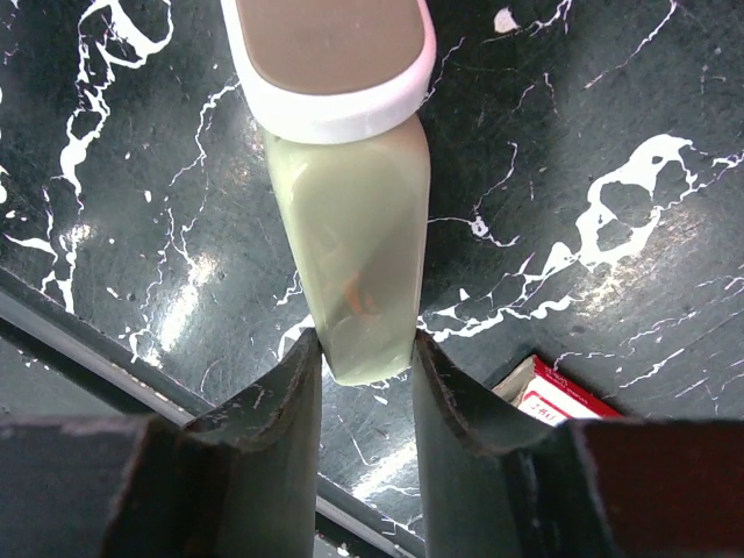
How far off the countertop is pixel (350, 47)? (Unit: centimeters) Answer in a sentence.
Relative to the countertop, the height of pixel (350, 47) is 6.0 cm.
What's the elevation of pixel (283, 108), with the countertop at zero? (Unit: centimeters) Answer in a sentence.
Pixel (283, 108) is 6.5 cm above the countertop.
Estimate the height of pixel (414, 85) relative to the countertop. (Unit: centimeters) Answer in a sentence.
Pixel (414, 85) is 5.8 cm above the countertop.
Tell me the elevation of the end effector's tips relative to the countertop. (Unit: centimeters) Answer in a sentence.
The fingertips are 2.3 cm off the countertop.
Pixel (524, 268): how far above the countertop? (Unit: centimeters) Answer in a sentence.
Pixel (524, 268) is 0.0 cm above the countertop.
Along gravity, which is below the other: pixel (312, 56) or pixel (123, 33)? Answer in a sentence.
The one that's lower is pixel (123, 33).
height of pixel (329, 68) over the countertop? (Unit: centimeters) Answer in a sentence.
Measured up from the countertop, pixel (329, 68) is at 6.2 cm.
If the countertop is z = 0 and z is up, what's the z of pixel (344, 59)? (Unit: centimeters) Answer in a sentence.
Relative to the countertop, the height of pixel (344, 59) is 6.1 cm.
